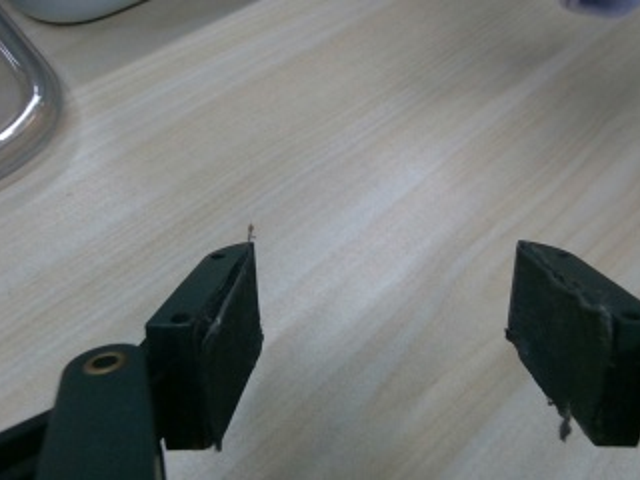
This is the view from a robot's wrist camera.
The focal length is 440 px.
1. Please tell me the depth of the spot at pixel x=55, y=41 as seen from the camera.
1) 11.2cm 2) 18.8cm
2
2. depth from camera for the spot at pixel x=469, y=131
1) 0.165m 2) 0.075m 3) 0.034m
1
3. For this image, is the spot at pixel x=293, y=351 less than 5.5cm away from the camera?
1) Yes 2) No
2
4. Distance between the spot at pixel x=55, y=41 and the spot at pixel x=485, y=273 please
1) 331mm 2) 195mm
2
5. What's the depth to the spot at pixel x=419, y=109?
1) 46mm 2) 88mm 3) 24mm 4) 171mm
4
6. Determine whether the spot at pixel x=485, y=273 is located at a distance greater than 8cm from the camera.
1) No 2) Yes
2
